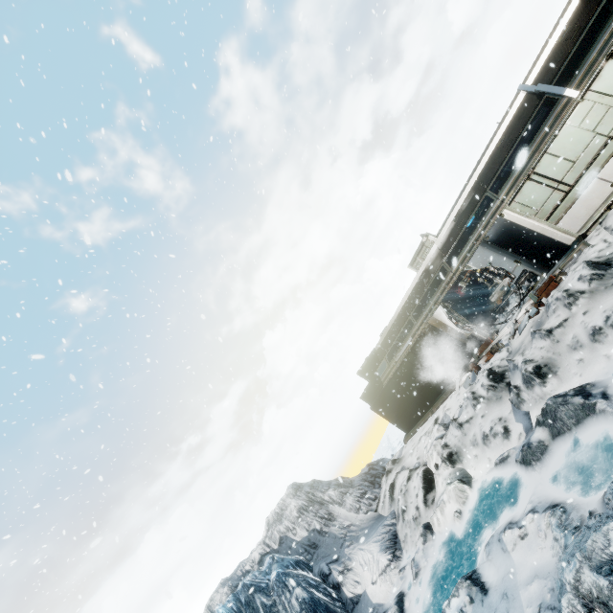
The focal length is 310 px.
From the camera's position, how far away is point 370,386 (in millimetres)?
21172

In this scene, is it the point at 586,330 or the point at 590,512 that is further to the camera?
the point at 586,330

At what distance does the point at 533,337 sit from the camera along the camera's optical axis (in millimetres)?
10219

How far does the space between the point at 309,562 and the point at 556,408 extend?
1522 cm

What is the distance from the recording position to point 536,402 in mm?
9516

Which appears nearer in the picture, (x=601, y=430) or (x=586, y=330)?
(x=601, y=430)

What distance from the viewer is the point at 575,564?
16.4 ft

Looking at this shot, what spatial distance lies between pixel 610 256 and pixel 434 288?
1278 centimetres

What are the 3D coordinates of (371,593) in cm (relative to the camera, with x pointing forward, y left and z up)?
(1270, -268, -1189)

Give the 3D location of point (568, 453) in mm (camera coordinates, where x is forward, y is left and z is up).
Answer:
(7602, -6497, -3646)

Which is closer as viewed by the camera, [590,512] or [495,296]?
[590,512]

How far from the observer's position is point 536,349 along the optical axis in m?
9.99

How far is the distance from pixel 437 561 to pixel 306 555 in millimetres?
9502

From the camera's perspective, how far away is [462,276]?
22.2 metres

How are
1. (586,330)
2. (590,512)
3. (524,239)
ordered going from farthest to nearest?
(524,239) → (586,330) → (590,512)

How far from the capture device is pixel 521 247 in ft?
40.9

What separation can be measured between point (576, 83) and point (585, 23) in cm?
246

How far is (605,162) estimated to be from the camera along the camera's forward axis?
33.1 feet

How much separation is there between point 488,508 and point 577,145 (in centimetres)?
1224

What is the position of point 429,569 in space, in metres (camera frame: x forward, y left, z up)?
(10.37, -4.16, -8.89)

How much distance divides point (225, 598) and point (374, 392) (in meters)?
14.7

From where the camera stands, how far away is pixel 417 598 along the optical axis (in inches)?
396

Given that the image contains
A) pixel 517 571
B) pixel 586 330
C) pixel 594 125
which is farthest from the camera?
pixel 594 125
